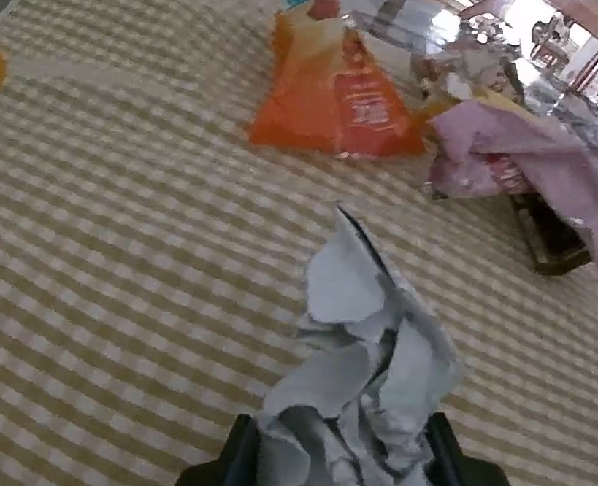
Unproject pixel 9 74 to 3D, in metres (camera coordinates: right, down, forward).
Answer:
(-0.171, -0.106, 0.212)

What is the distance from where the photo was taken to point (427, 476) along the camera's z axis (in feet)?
0.30

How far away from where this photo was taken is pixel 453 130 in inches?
8.60

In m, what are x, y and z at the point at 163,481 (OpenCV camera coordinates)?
(-0.041, 0.067, 0.113)

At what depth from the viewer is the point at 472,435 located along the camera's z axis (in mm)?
153

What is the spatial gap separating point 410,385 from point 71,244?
13.2cm

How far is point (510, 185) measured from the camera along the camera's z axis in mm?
225

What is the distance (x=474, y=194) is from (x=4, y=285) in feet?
0.74

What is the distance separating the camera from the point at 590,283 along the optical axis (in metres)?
0.25

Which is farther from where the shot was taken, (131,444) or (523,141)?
(523,141)

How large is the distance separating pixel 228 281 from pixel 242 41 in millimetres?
190

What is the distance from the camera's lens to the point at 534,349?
0.642 ft

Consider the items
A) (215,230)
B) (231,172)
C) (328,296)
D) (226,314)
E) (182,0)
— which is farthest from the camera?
(182,0)

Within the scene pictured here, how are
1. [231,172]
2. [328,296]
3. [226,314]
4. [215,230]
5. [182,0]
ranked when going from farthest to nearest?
[182,0], [231,172], [215,230], [226,314], [328,296]

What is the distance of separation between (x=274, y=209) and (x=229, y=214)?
0.069 ft

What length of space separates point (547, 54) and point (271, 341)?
828mm

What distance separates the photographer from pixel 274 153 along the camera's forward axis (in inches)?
8.88

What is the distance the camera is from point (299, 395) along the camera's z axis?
0.10m

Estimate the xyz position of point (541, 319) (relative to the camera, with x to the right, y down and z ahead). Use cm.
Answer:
(12.8, 3.8, 21.1)

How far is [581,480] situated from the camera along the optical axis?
0.498ft

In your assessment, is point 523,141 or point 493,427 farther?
point 523,141

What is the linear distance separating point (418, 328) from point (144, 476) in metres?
0.09

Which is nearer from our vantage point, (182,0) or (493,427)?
(493,427)
